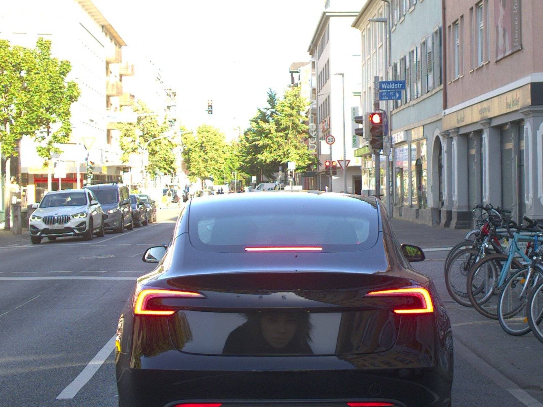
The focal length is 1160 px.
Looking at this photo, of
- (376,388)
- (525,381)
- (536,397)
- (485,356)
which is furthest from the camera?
(485,356)

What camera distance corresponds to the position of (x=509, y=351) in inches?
410

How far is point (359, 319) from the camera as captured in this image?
5.70 meters

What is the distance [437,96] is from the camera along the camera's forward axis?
43673 millimetres

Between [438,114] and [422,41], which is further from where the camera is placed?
[422,41]

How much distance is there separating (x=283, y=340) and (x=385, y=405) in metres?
0.58

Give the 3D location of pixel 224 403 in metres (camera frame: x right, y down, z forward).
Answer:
(-0.23, 0.97, 5.67)

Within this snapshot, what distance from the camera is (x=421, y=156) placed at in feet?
160

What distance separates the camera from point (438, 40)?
4256 cm

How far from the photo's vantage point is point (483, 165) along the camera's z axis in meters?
37.2

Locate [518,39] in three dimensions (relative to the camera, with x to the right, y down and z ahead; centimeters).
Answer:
(632, -415, 2964)

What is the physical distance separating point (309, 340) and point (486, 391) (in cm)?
319

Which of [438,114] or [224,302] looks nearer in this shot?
[224,302]

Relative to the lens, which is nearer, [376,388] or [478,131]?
[376,388]

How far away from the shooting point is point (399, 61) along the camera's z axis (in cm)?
5630

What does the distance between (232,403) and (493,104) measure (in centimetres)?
2800

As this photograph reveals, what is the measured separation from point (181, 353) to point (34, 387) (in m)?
3.36

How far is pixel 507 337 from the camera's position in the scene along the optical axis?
1118 cm

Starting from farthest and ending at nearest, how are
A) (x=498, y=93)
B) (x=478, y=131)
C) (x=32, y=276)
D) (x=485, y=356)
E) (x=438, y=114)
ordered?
(x=438, y=114) > (x=478, y=131) > (x=498, y=93) > (x=32, y=276) > (x=485, y=356)

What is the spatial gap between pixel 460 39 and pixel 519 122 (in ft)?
31.1

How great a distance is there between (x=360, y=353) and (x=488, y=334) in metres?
5.83

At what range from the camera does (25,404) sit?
8.11 metres

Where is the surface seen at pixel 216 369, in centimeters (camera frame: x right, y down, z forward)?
(-27, 80, 566)
